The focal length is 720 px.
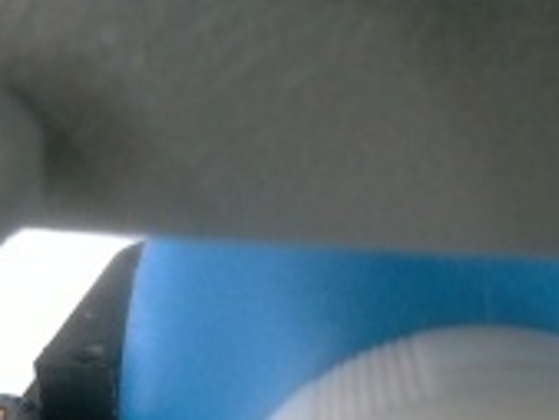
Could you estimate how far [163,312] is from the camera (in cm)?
8.1

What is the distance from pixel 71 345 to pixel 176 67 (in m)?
0.05

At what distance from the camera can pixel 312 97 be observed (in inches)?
1.78

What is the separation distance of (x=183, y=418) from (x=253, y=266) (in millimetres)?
19

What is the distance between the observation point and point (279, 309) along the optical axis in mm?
74

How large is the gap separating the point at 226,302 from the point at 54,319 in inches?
11.14

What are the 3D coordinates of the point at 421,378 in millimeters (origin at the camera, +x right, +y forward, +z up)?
(13, 66, -16)

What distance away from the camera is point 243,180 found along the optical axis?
0.05m

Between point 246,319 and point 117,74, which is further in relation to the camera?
point 246,319

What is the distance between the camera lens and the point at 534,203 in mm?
47

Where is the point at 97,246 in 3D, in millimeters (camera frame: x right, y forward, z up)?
(-83, 334, -17)

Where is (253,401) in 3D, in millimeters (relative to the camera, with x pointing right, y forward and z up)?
(-3, 74, -20)

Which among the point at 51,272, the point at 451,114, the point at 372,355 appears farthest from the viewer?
the point at 51,272

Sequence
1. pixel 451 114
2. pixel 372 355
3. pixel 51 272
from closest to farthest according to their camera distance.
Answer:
pixel 451 114
pixel 372 355
pixel 51 272

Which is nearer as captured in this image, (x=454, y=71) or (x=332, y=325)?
(x=454, y=71)

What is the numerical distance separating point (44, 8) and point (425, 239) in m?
0.03

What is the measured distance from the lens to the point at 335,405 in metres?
0.07

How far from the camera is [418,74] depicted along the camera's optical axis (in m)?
0.04

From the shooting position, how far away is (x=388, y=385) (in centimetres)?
6.6

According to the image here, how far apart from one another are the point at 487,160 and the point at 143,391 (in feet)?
0.17

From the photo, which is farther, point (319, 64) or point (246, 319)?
point (246, 319)

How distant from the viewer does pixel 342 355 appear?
0.07 meters
